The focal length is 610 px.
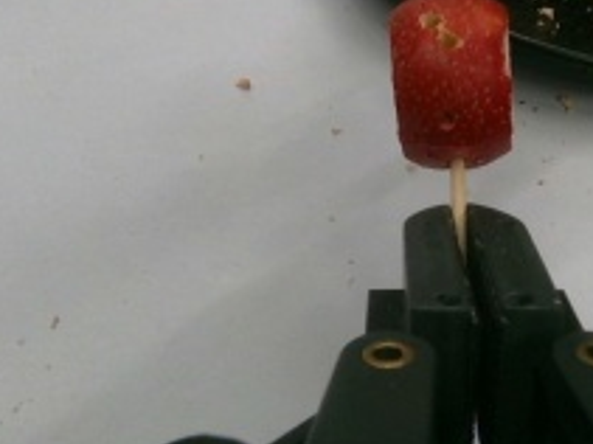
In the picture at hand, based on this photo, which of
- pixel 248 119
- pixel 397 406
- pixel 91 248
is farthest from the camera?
pixel 248 119

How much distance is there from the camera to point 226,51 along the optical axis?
19.4 centimetres

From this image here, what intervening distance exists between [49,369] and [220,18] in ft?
0.395

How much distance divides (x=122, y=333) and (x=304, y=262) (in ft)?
0.142

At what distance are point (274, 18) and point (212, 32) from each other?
2.1cm

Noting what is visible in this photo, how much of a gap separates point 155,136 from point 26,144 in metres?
0.033

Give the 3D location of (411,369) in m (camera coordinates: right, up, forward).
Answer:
(0.013, -0.017, 0.067)

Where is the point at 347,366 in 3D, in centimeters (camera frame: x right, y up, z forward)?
(0.6, -1.6, 6.9)

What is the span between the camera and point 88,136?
176 mm

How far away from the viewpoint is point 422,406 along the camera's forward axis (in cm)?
6.1

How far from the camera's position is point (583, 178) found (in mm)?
161

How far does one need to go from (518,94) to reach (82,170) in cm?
12.6

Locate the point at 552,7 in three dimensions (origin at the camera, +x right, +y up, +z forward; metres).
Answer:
(0.083, 0.070, 0.187)

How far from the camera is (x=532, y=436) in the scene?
7.4 cm

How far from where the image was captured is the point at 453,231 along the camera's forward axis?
0.094 metres

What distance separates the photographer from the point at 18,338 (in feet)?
0.467

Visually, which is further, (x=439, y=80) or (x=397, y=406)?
(x=439, y=80)

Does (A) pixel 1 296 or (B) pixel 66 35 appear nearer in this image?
(A) pixel 1 296

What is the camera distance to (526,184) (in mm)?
161

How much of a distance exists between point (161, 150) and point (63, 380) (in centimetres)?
6.5

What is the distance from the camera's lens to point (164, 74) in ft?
0.620

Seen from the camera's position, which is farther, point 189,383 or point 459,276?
point 189,383

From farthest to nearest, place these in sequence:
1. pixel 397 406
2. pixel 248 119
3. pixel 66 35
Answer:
1. pixel 66 35
2. pixel 248 119
3. pixel 397 406
